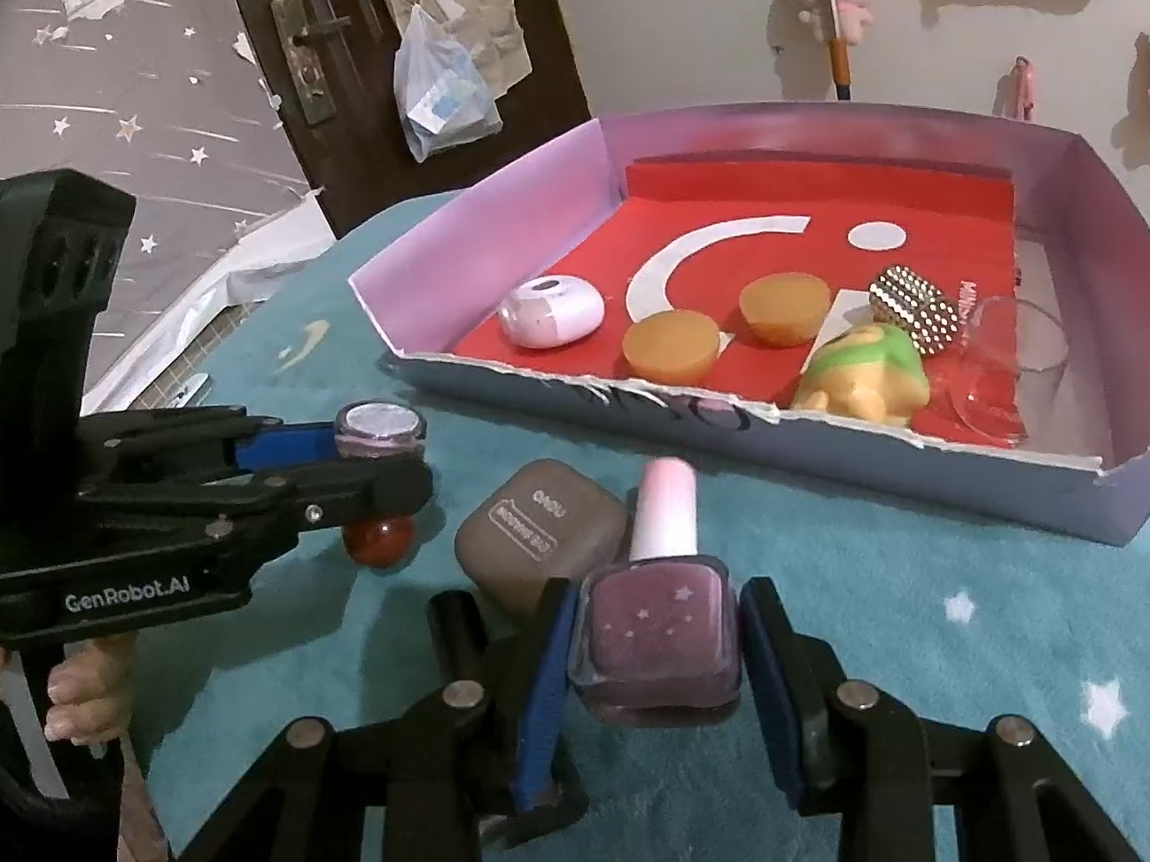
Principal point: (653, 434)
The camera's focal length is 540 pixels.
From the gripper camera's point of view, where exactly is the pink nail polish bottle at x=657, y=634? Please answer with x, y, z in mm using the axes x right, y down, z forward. 0, 36, 105
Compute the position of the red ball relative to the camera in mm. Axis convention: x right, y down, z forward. -93, 29, 160
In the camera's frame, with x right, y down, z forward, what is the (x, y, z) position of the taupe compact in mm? -32, 20, 158
